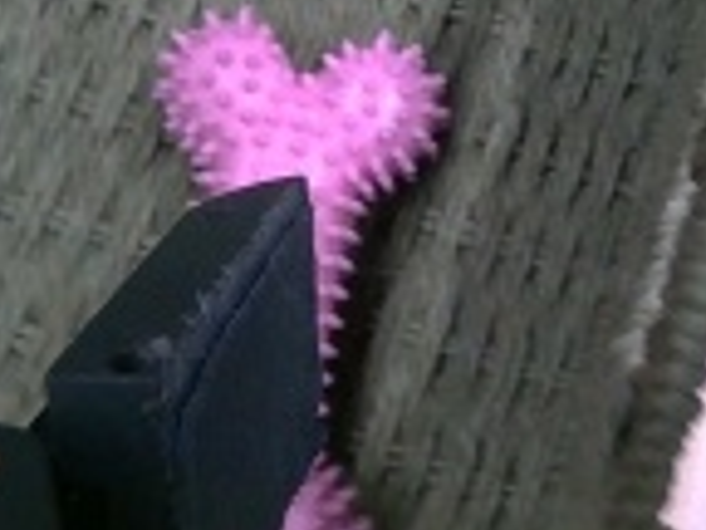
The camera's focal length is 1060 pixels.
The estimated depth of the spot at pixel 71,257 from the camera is 24.4 cm.
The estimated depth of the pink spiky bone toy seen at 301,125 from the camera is 21.1 cm.
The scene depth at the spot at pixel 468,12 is 23.8 cm.
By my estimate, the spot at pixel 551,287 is 23.2 cm from the camera.
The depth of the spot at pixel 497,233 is 23.4 cm.
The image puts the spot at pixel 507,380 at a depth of 23.2 cm.
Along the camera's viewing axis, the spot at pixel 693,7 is 23.2 cm out.
